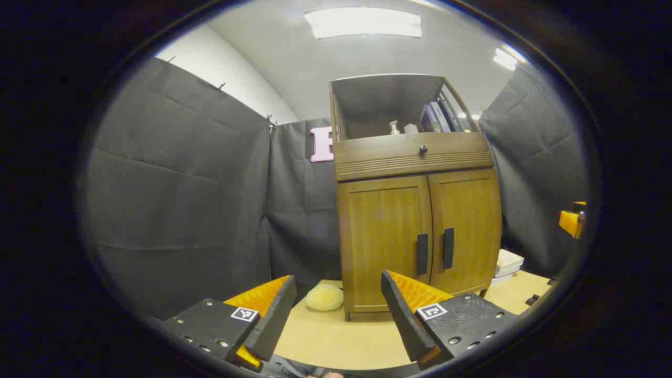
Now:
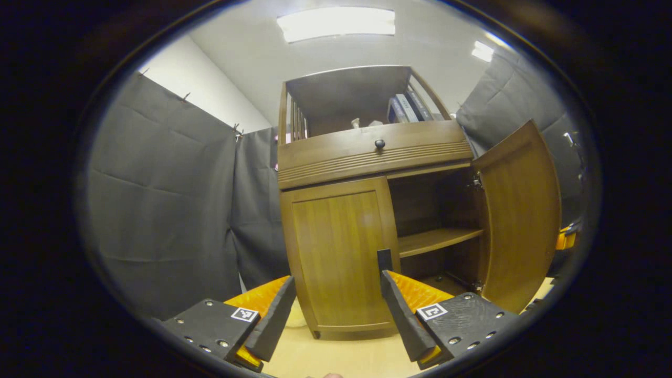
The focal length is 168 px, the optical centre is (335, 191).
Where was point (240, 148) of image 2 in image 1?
[274, 138]
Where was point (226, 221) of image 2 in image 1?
[260, 208]
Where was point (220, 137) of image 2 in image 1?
[255, 127]
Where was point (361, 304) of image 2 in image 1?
hidden
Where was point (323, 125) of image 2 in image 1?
[359, 123]
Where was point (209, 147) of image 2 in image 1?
[246, 136]
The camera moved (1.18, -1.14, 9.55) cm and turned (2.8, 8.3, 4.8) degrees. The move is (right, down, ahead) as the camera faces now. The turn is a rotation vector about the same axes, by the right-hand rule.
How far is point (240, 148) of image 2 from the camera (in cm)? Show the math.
In image 1: (274, 138)
Lens distortion: too large to triangulate
Estimated depth: about 108.5 cm
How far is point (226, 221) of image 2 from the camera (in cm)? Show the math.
In image 1: (260, 208)
Lens distortion: too large to triangulate
Estimated depth: about 82.8 cm
